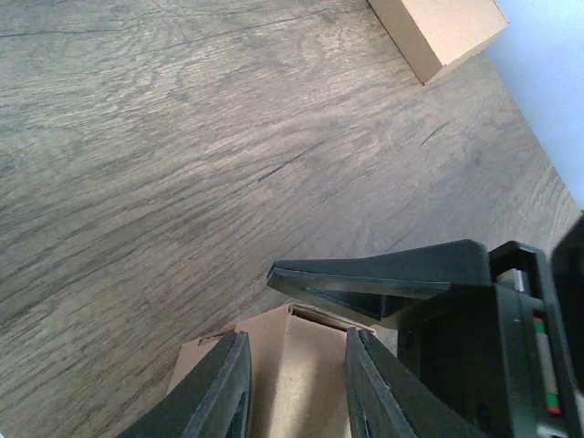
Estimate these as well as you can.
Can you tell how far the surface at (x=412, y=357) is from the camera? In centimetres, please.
15.9

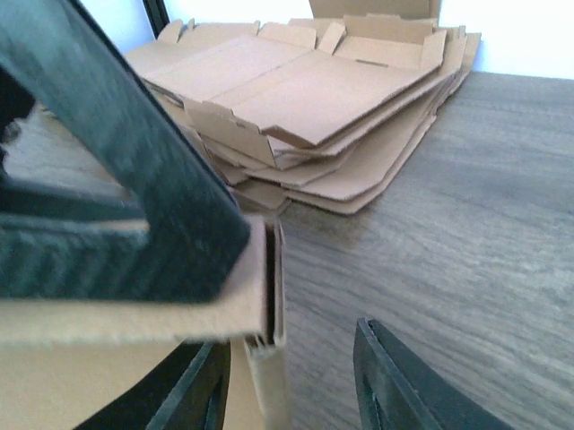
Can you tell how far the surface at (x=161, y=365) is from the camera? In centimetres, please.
6.8

